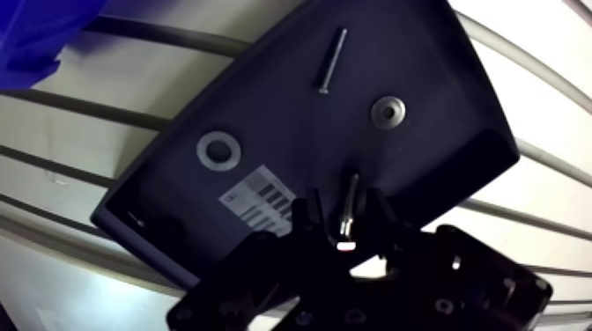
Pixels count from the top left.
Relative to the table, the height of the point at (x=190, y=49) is 0.0 centimetres.
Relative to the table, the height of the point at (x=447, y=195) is 2.4 centimetres.
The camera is 16.0 centimetres above the table.
